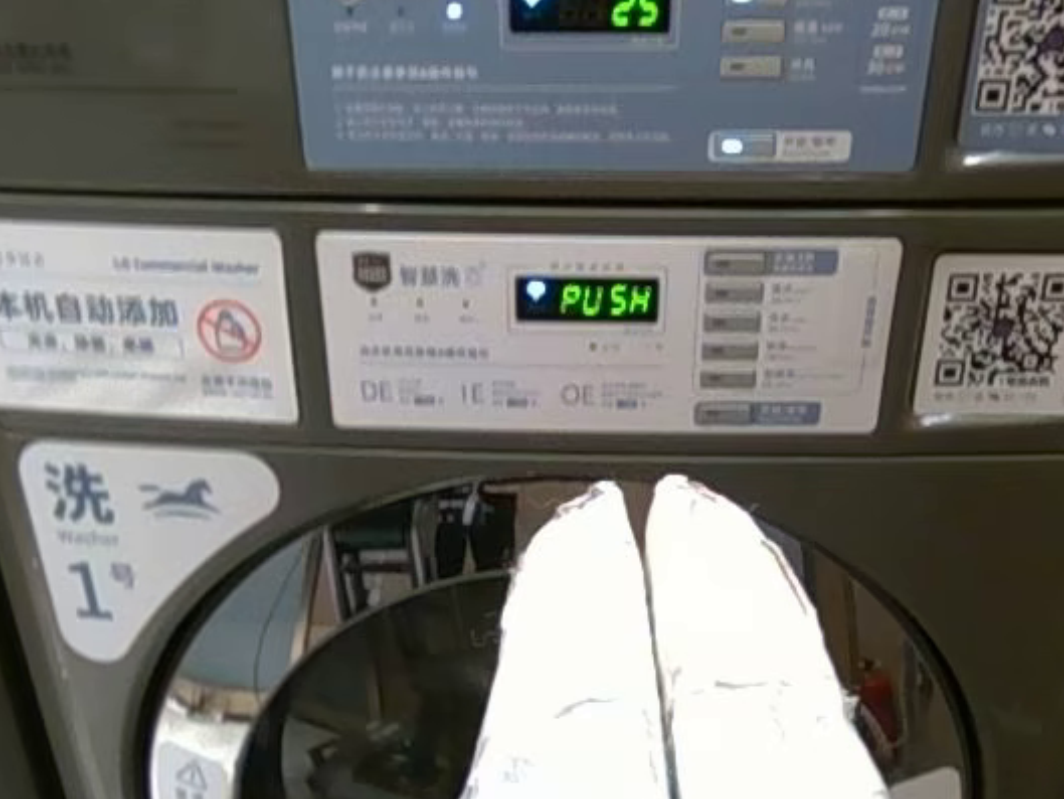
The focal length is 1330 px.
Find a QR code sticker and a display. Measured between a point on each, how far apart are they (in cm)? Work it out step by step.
QR code sticker: pixel (1058, 23), depth ≈ 57.5 cm
Display: pixel (558, 3), depth ≈ 57.1 cm
Difference in the image plane ≈ 21.8 cm
Depth difference = 57.5 - 57.1 = 0.4 cm
Straight-line distance = √(difference in the image plane² + depth difference²) = √(21.8² + 0.4²) = 21.8 cm
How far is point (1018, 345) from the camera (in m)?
0.664
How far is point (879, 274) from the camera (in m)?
0.639
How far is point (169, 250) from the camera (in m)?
0.650
